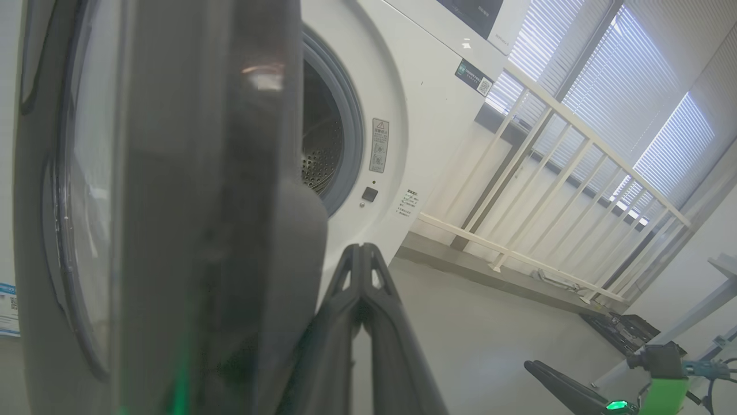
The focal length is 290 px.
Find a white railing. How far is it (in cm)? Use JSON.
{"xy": [605, 242], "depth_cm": 182.1}
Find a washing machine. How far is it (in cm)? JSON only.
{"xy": [357, 189], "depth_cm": 45.3}
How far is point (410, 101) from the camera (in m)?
0.40
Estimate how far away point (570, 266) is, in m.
1.86
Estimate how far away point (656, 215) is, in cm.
180.1
